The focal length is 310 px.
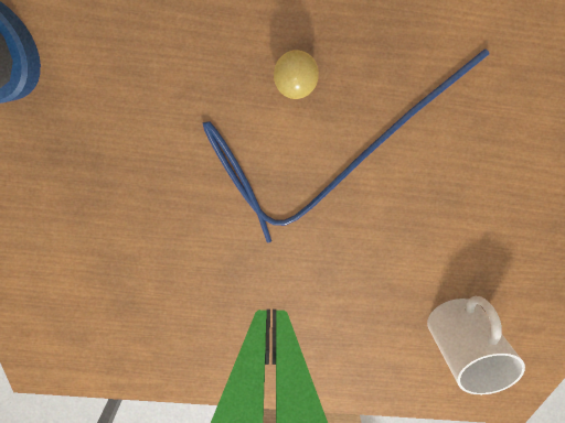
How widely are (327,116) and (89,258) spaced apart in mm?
335

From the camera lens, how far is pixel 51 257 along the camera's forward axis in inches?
15.46

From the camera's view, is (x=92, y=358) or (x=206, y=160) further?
(x=92, y=358)

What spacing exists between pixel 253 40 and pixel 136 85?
0.119 meters

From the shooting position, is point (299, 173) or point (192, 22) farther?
point (299, 173)

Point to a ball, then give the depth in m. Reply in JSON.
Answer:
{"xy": [296, 74], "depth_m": 0.260}

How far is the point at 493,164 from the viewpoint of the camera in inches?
13.45

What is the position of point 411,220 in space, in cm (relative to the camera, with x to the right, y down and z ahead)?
(15.3, 1.1, 37.4)

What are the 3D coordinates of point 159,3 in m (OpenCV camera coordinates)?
(-0.105, -0.178, 0.269)

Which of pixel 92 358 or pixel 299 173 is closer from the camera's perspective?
pixel 299 173

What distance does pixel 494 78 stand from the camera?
30.0 cm

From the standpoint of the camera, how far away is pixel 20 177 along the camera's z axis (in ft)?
1.123

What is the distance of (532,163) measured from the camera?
342mm

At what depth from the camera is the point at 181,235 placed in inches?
14.95

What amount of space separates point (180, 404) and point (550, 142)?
2.344 metres

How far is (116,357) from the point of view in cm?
48.3

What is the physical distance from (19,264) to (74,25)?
0.989 ft

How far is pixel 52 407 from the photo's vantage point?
2.019m

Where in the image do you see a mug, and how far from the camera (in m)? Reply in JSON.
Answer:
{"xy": [475, 343], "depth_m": 0.375}
